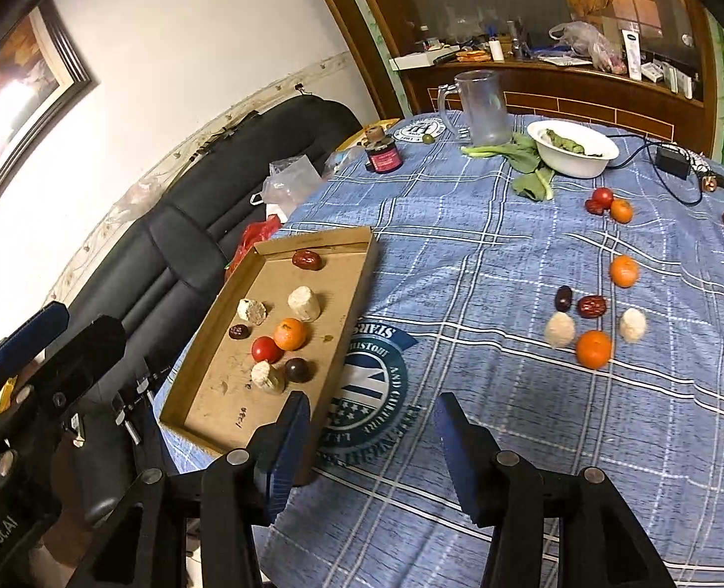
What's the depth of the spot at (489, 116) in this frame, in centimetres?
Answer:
Roughly 42.2 centimetres
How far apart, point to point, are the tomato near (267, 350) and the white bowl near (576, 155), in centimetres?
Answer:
Roughly 45.9 centimetres
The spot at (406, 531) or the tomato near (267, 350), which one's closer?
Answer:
The spot at (406, 531)
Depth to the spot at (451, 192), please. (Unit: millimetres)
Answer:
Roughly 430 millimetres
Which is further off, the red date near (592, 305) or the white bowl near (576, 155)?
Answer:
The white bowl
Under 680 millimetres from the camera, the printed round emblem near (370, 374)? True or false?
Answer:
True
